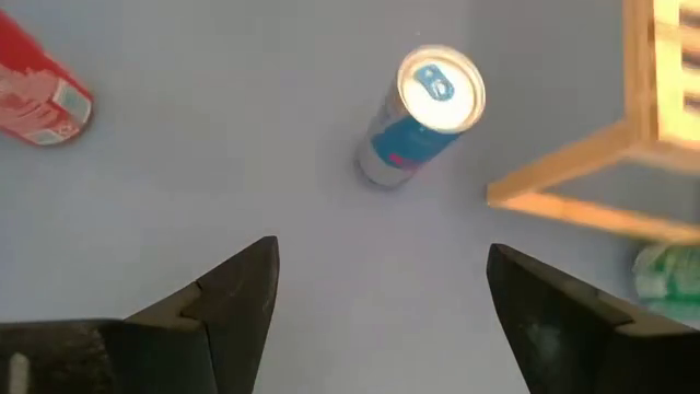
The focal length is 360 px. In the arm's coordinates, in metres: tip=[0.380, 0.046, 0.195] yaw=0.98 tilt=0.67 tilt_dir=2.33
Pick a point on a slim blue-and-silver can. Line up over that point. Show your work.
Slim blue-and-silver can: pixel (421, 115)
Spot straight below the gripper: (328, 287)
Gap right in the image ≈ 0.037 m
Gap up in the image ≈ 0.085 m
Image right, in the arm's axes = (cos(yaw), sin(yaw)) = (cos(0.98), sin(0.98)) = (0.557, 0.830)
Image up, in the arm's axes = (-sin(yaw), cos(yaw)) = (-0.830, 0.557)
Move = gap right · image right + gap up · image up = 0.037 · (0.557, 0.830) + 0.085 · (-0.830, 0.557) = (-0.050, 0.078) m
New position = tip + move = (0.380, 0.046) + (-0.050, 0.078) = (0.330, 0.124) m
Length of the move = √((-0.050)² + 0.078²) = 0.093 m
Already lined up (within 0.02 m)? 0.093 ≥ 0.02, so no
